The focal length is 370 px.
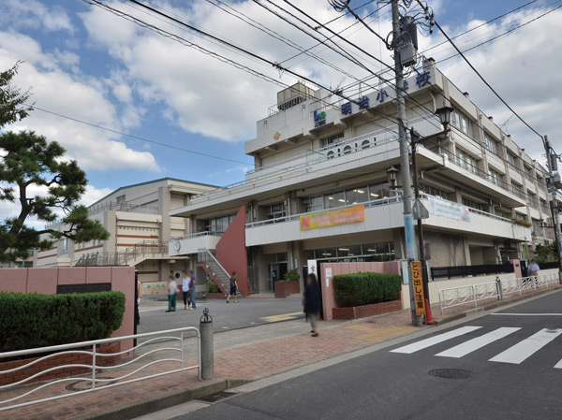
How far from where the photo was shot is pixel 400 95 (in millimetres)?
12422

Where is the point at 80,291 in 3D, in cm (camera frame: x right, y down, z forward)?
(-402, 163, 748)

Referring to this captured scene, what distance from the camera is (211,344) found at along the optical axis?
6324 millimetres

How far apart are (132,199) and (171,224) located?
33.7ft

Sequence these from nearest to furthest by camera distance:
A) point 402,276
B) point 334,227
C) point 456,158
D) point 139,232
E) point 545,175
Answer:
point 402,276 → point 334,227 → point 456,158 → point 139,232 → point 545,175

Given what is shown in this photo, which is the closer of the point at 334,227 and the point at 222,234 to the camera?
the point at 334,227

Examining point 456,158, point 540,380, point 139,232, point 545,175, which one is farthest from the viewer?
point 545,175

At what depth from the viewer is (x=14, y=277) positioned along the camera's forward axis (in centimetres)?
671

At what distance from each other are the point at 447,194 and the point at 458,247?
4020 millimetres

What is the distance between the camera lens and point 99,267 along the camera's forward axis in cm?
800

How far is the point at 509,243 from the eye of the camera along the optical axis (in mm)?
36625

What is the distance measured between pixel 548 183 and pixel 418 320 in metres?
60.2

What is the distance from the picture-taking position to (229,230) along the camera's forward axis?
95.0 feet

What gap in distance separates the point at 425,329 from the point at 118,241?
125 feet

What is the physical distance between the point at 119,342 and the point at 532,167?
197ft

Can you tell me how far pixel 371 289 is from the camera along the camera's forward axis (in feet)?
44.7

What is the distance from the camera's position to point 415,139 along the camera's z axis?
44.0ft

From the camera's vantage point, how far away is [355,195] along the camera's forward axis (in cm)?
2553

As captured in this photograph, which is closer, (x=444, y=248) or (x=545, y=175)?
(x=444, y=248)

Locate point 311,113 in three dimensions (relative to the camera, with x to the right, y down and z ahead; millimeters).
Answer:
(2767, -8768, 33969)

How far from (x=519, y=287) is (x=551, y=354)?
15.2 meters

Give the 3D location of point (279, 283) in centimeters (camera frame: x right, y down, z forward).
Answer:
(-9, 485, 2450)

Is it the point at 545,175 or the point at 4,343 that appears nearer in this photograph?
the point at 4,343
